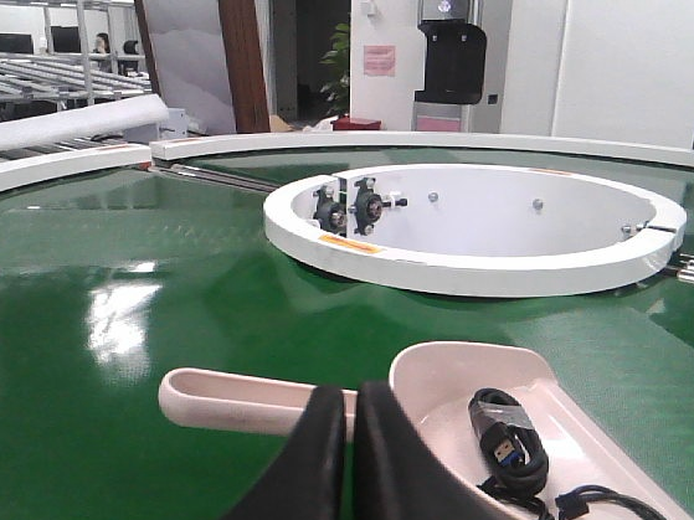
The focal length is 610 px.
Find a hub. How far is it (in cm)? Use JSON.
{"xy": [479, 230], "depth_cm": 116.2}
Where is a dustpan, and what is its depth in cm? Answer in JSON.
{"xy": [467, 385], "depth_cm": 44.8}
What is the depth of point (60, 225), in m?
0.865
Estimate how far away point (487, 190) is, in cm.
115.7
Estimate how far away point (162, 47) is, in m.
2.045
